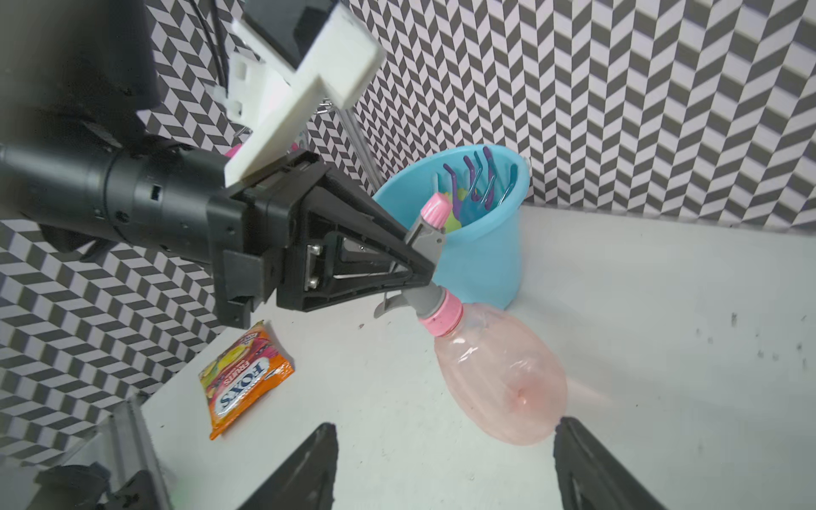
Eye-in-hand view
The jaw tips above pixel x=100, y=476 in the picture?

Yes

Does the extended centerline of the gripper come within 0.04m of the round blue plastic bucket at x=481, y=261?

No

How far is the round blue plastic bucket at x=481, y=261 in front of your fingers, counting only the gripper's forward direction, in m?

Around 0.250m

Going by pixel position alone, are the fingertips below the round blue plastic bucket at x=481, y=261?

Yes

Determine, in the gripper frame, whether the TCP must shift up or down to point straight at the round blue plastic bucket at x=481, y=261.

Down

